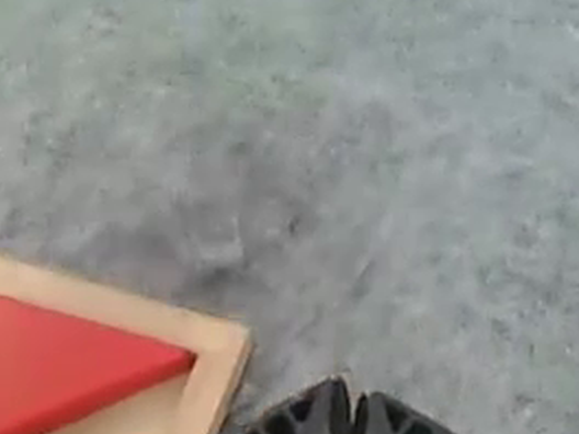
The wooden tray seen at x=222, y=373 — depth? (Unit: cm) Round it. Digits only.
24

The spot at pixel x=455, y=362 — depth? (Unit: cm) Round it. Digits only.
25

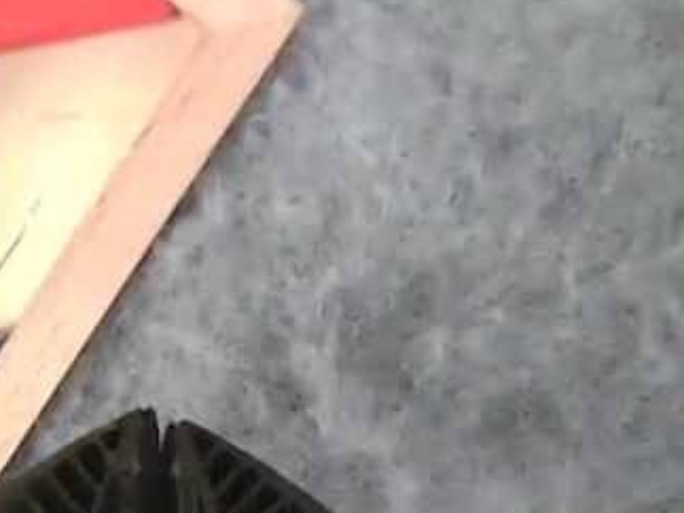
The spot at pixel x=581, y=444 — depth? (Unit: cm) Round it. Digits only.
16

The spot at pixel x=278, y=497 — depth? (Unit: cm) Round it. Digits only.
11

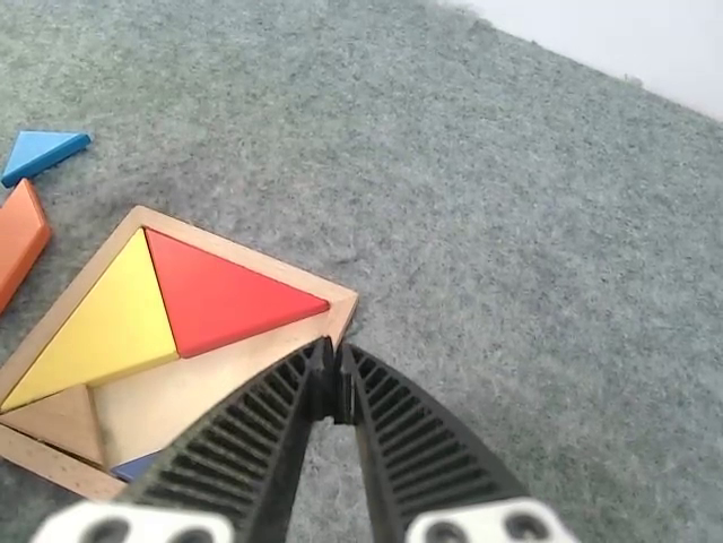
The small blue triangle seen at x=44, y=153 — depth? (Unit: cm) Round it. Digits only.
26

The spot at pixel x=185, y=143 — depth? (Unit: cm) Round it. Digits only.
29

